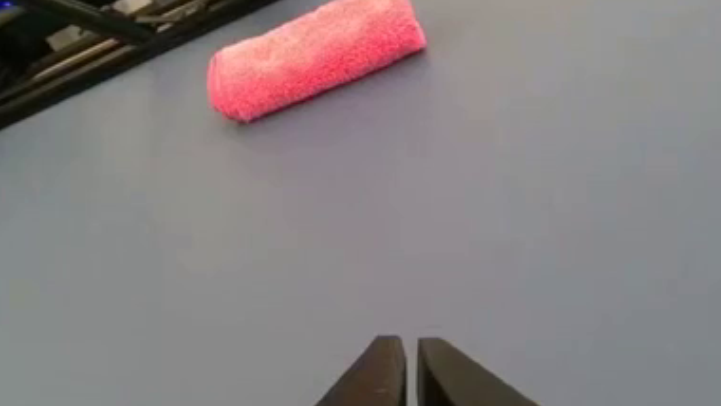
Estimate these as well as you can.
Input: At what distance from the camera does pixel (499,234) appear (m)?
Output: Its depth is about 0.314 m.
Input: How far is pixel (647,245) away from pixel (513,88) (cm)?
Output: About 16.5 cm.
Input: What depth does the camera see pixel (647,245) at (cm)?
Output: That's 27.7 cm.
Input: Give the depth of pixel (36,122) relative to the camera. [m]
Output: It's about 0.672 m away.
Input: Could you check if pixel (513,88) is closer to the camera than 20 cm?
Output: No.
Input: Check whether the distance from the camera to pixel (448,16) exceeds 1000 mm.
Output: No.
